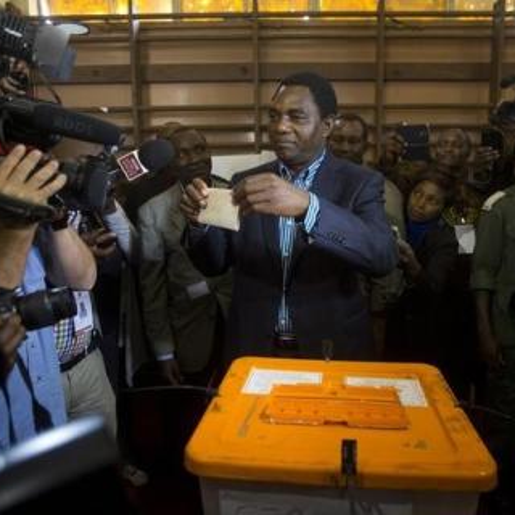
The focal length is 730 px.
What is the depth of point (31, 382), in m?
1.57
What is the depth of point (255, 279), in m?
2.05
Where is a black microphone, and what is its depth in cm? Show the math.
Pixel: (63, 121)
Endpoints: (5, 103), (119, 139)
Span in the image = sqrt((119 - 5)^2 + (139 - 103)^2) = 120 px
Actual span: about 23.5 cm
Distance = focal length * actual span / span in the image = 730 * 23.5 / 120 = 143.0 cm
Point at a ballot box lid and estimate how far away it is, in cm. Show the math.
Pixel: (330, 416)
Endpoints: (205, 419), (478, 438)
Span in the image = sqrt((478 - 205)^2 + (438 - 419)^2) = 274 px
Actual span: about 48.9 cm
Distance = focal length * actual span / span in the image = 730 * 48.9 / 274 = 130.3 cm
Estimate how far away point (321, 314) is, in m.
2.00
